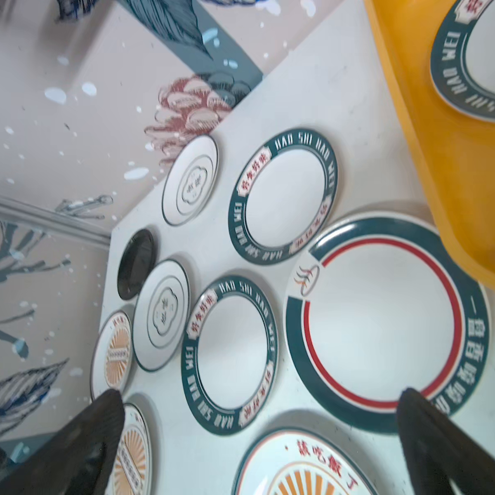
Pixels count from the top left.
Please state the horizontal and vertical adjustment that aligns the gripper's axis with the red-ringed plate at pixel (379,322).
right: 11.2 cm, then down: 8.8 cm
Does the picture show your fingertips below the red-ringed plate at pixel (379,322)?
yes
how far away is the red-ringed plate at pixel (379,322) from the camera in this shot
25.6 cm
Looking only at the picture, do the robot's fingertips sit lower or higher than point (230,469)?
higher
